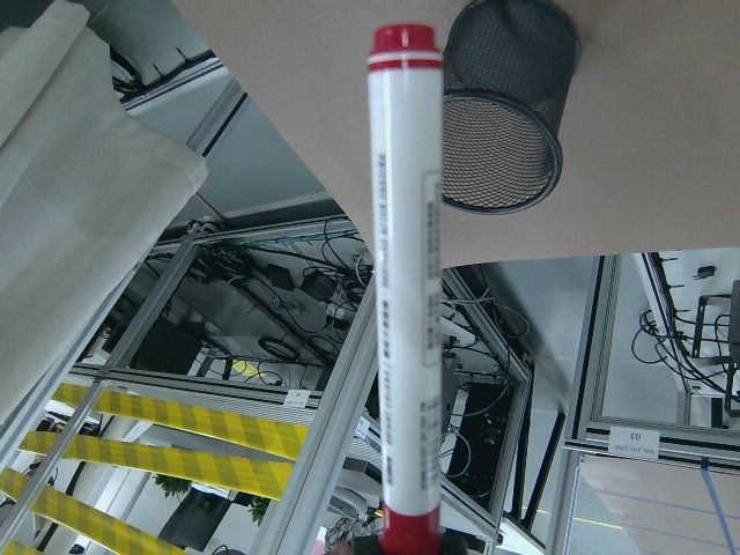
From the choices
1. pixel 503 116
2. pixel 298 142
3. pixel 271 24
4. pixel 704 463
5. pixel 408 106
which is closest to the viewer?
pixel 408 106

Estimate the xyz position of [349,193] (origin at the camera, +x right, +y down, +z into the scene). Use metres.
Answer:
(-0.020, -0.083, 0.516)

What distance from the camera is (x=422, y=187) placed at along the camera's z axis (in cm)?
10.0

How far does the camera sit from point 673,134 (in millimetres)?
340

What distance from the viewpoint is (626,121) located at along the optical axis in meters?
0.344

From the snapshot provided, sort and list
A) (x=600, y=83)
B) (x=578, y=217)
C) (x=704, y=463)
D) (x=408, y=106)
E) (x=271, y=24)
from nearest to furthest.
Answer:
(x=408, y=106), (x=600, y=83), (x=271, y=24), (x=578, y=217), (x=704, y=463)

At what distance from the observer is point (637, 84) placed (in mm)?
320

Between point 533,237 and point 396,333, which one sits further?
point 533,237

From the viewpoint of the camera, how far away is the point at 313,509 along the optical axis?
664 millimetres

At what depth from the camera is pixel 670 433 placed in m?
0.922

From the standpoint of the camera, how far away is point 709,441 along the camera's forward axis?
88.5 centimetres

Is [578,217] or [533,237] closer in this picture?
[578,217]

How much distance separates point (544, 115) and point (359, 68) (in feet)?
0.463

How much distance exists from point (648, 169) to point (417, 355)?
0.332m

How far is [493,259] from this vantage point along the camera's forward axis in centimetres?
53.9

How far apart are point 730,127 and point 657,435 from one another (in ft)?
2.505

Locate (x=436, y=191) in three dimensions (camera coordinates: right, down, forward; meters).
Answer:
(0.013, -0.017, 0.101)

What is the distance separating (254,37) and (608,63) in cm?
24.0

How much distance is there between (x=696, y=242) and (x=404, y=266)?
1.297 feet

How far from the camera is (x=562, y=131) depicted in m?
0.369

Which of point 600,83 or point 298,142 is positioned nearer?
point 600,83

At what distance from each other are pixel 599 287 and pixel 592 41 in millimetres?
921

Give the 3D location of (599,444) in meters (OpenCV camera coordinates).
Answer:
(0.416, 0.299, 0.971)
